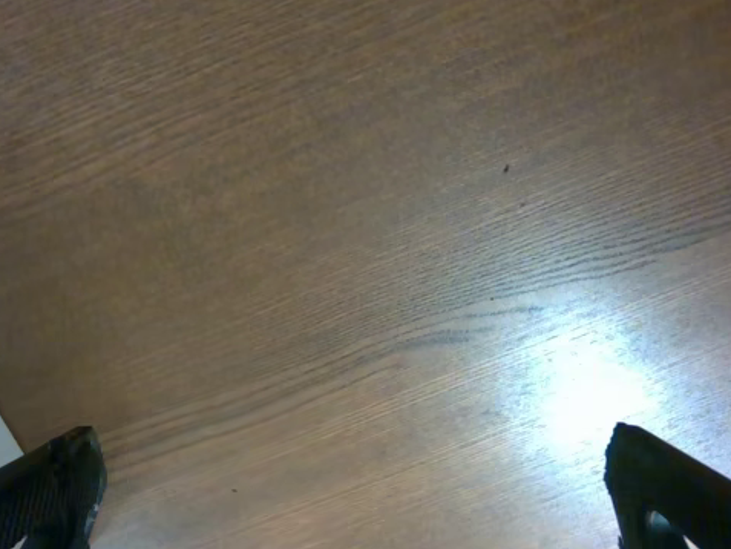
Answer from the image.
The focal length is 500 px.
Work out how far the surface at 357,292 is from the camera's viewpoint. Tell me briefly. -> Approximately 11.8 inches.
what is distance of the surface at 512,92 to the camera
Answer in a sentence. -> The surface at 512,92 sits about 11.1 inches away.
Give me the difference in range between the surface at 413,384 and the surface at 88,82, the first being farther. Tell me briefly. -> Close to 2.7 inches.
